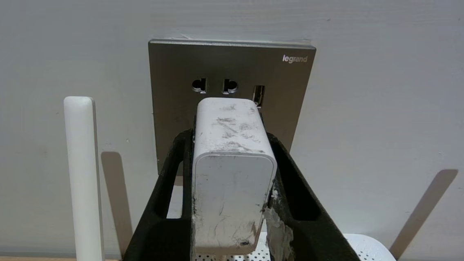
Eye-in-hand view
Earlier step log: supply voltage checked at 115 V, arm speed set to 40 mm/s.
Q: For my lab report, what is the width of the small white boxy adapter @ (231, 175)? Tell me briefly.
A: I'd put it at 0.030 metres.
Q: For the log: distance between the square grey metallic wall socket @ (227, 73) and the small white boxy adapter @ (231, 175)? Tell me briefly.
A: Around 0.066 metres, point to point.
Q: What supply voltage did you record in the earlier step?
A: 115 V
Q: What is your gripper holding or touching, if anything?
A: A scuffed white boxy adapter
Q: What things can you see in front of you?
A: Wall socket plate, white adapter, white upright rod, black gripper fingers, wall
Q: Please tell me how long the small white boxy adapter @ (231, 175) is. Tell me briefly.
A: Around 0.070 metres long.
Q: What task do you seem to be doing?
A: Plugging in or unplugging an adapter
